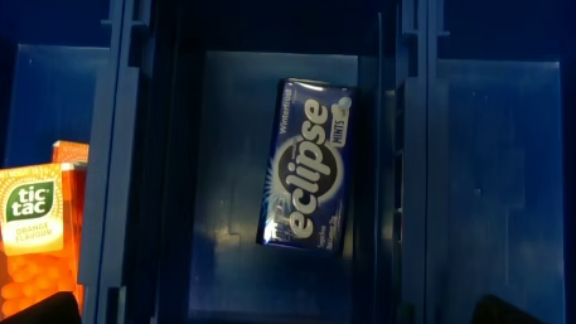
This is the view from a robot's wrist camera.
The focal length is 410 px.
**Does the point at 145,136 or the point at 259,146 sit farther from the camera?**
the point at 259,146

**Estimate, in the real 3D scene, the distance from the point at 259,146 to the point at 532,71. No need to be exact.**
14 cm

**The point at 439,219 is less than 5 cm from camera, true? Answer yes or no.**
no

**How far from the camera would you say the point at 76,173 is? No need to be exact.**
16 cm

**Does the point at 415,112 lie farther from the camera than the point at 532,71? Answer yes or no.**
no

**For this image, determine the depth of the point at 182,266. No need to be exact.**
19 cm

